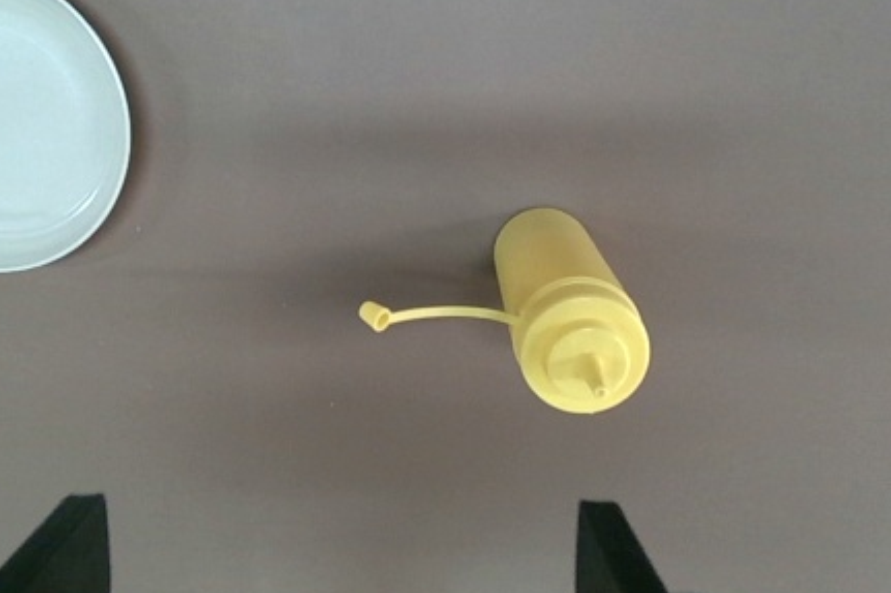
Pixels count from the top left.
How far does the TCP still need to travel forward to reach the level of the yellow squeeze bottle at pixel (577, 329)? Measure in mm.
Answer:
It's 181 mm.
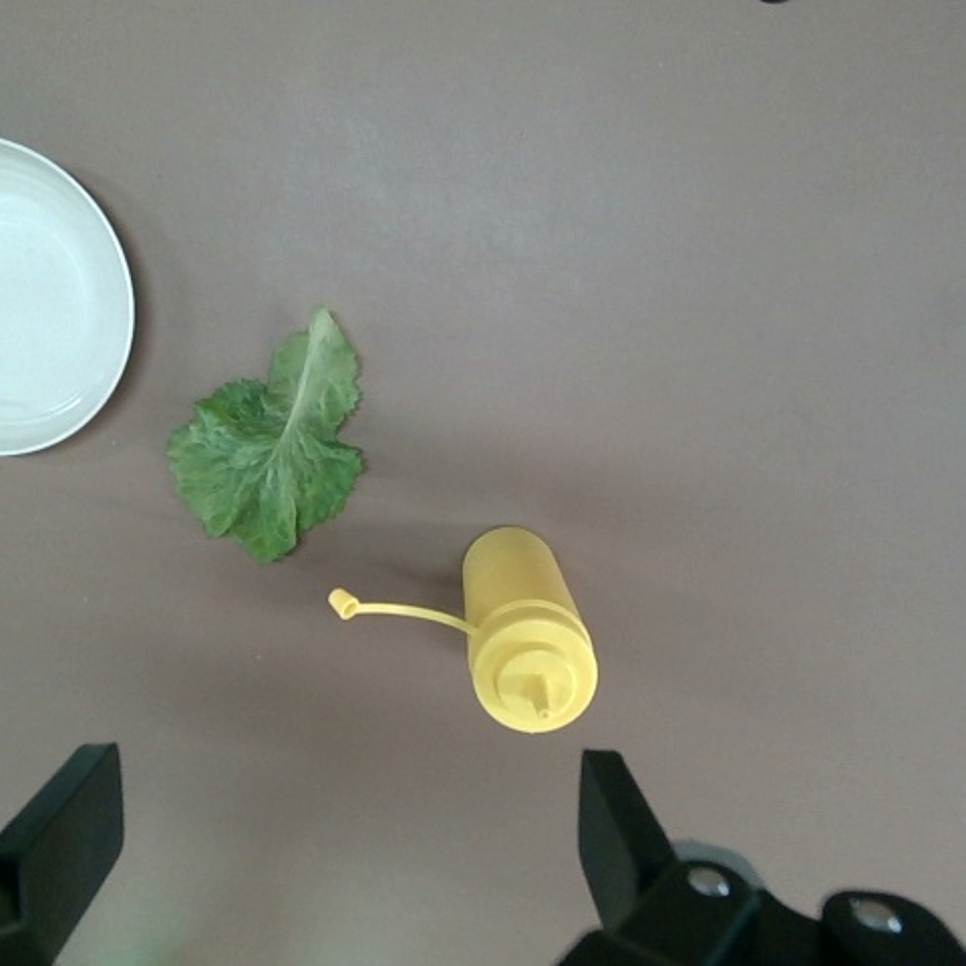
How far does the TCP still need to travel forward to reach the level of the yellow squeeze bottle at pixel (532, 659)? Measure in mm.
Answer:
It's 199 mm.
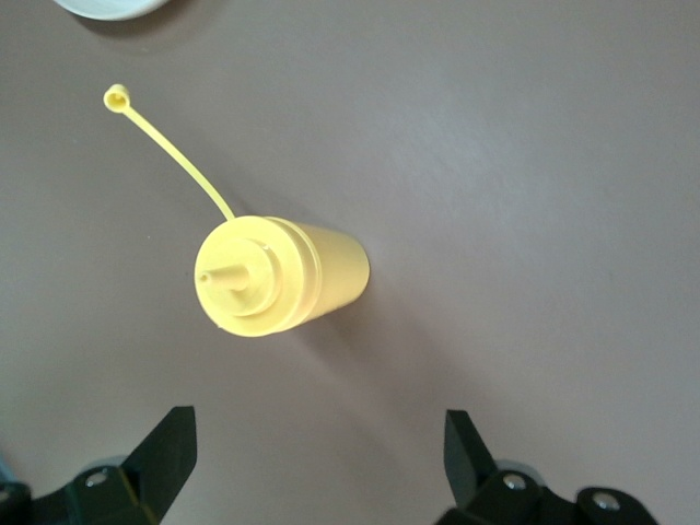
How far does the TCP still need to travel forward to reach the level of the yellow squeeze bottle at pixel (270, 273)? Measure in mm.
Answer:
It's 39 mm.
